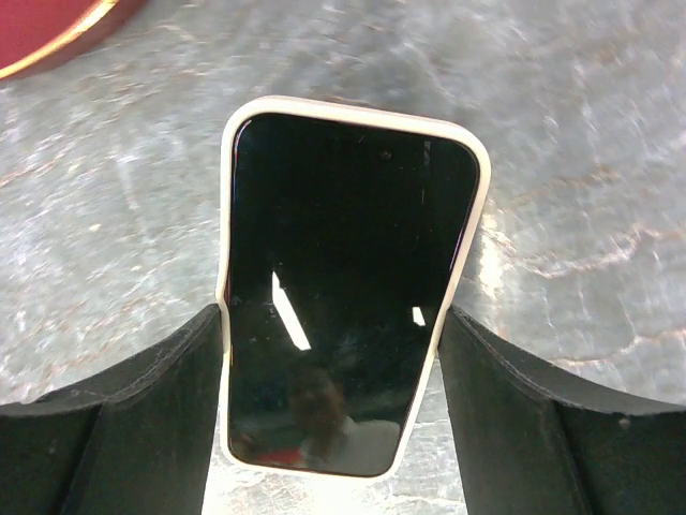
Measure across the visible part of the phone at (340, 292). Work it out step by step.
Actual span ≈ 7.5 cm
Opposite edges: (218, 273), (448, 309)
Span in the image = √((448 - 218)² + (309 - 273)²) = 233 px
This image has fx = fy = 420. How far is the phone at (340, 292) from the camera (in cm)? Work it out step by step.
Depth = focal length × actual span / span in the image = 420 × 7.5 / 233 = 13.5 cm
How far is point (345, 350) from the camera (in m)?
0.14
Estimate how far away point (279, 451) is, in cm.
16.6
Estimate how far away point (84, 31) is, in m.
0.14
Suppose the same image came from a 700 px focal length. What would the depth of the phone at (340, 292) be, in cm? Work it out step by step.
Depth = focal length × actual span / span in the image = 700 × 7.5 / 233 = 22.5 cm
